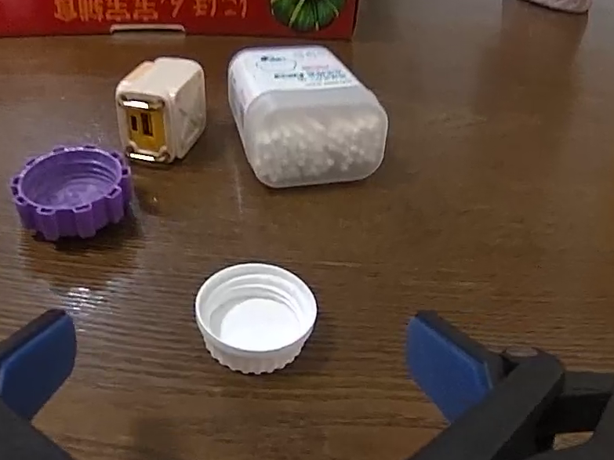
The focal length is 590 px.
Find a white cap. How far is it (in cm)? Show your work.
Pixel: (256, 317)
Opposite edges: (195, 298), (310, 336)
Span in pixels = sqrt((310 - 195)^2 + (336 - 298)^2) = 121 px
True span: about 4.3 cm
Distance from the camera = focal length * true span / span in pixels = 590 * 4.3 / 121 = 21.0 cm
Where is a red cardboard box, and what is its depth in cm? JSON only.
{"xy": [161, 0], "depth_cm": 43.3}
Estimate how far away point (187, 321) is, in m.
0.21
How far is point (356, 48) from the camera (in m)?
0.44
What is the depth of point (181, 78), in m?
0.29
